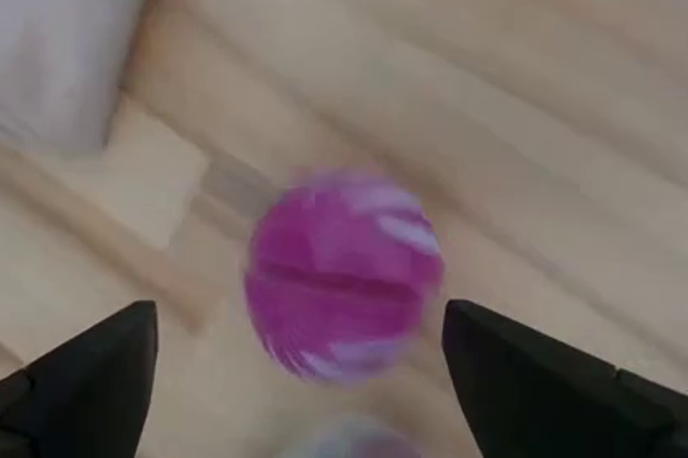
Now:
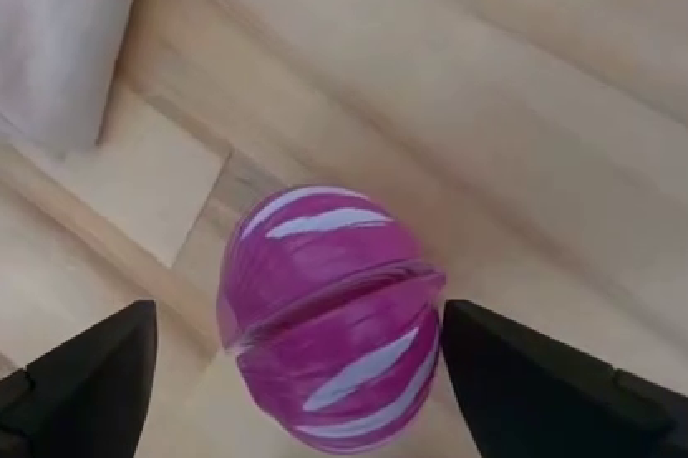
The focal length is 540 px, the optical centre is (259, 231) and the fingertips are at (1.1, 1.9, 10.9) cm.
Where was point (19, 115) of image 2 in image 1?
[38, 121]
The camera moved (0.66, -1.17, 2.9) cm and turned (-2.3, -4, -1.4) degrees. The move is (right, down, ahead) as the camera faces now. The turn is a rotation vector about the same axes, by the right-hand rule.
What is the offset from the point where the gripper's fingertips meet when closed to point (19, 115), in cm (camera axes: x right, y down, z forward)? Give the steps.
Match in image 1: (38, 121)
Lens distortion: small
Without the rotation = (38, 121) rotated by (2.3, 4, 1.4) degrees = (82, 96)
Shift in x = 82 - 19 = 63 px
Pixels from centre = 82 - 259 = -177 px
Depth = (focal length * move right - pixels from centre * move ahead) / shift = (540 * 0.66 - (-177) * 2.9) / 63 = (356.4 - (-513.3)) / 63 = 869.7 / 63 = 13.8 cm
Right of the camera = (x - centre x) * depth / focal length = (19 - 259) * 13.8 / 540 = -6.1 cm
Down from the camera = (y - centre y) * depth / focal length = (115 - 231) * 13.8 / 540 = -3.0 cm
From the fingertips = (right, down, depth) - fingertips = (-6.1, -3.0, 13.8) - (1.1, 1.9, 10.9) = (-7.2, -4.9, 2.9) cm
Between the fingers? no
